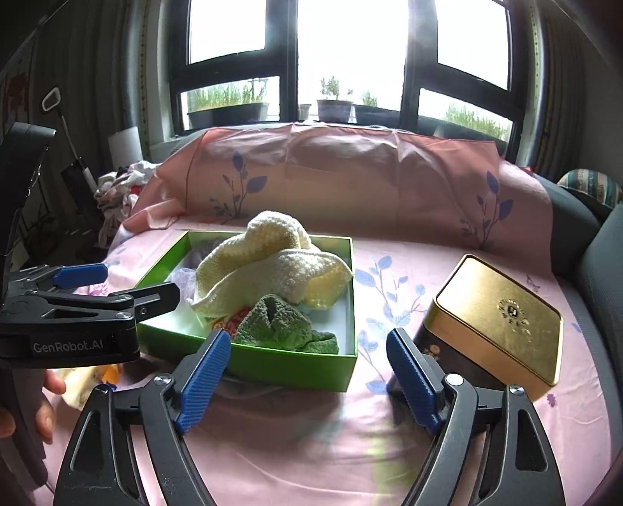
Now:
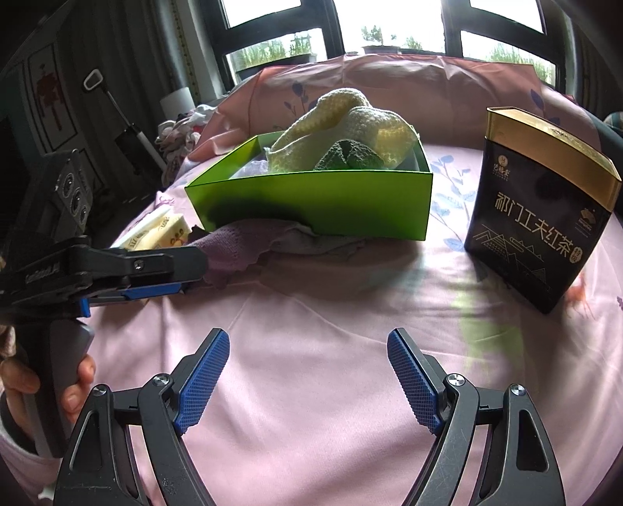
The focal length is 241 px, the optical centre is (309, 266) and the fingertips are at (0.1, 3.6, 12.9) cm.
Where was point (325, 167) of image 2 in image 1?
[249, 332]
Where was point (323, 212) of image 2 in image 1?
[247, 368]
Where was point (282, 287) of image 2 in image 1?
[216, 433]
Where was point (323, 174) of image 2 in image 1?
[245, 349]
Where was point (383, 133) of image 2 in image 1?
[315, 279]
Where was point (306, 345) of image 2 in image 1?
[241, 486]
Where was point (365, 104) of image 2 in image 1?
[297, 244]
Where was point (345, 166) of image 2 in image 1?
[269, 331]
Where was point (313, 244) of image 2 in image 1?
[241, 392]
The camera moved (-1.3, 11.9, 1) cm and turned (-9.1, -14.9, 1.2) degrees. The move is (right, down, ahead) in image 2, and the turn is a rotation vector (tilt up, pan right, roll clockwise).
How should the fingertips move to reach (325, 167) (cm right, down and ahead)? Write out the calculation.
Same point in image 1: (249, 332)
Lens distortion: too large to triangulate
Depth by eye ≈ 21.4 cm
Right of the camera ≈ 1.6 cm
Down from the camera ≈ -9.3 cm
From the fingertips = (right, down, depth) − fingertips = (1.6, -9.3, 21.4) − (0.1, 3.6, 12.9) = (1.5, -12.9, 8.5) cm
Between the fingers? no
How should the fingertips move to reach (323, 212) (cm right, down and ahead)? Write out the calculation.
Same point in image 1: (247, 368)
Lens distortion: too large to triangulate
Depth by eye ≈ 22.7 cm
Right of the camera = (x − centre x) × depth ÷ focal length = (323 − 309) × 22.7 ÷ 241 = 1.3 cm
Down from the camera = (y − centre y) × depth ÷ focal length = (212 − 266) × 22.7 ÷ 241 = -5.1 cm
From the fingertips = (right, down, depth) − fingertips = (1.3, -5.1, 22.7) − (0.1, 3.6, 12.9) = (1.2, -8.7, 9.8) cm
Between the fingers? no
